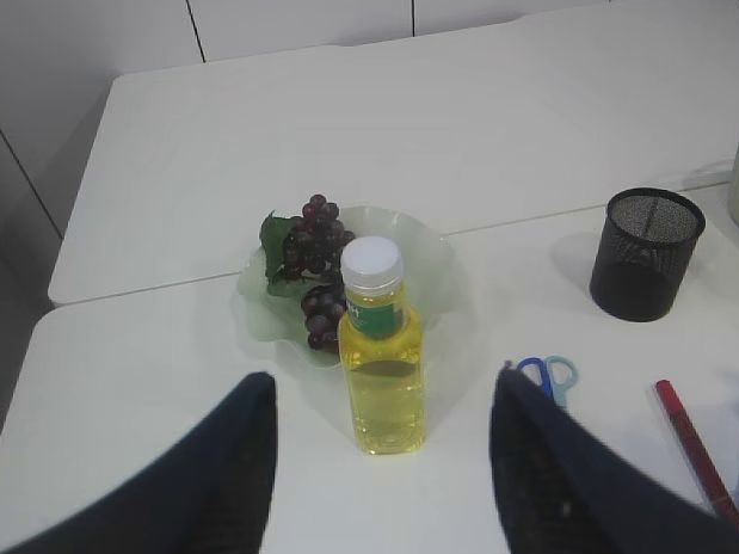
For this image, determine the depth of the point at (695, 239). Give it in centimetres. 51.2 centimetres.
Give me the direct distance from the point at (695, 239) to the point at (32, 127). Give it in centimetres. 112.5 centimetres.
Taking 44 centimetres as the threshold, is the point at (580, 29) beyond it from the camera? Yes.
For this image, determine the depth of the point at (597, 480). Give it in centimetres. 7.9 centimetres.
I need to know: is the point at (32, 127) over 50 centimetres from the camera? Yes.
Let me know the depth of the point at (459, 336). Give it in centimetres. 58.0 centimetres.
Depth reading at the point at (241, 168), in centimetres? 82.0 centimetres.
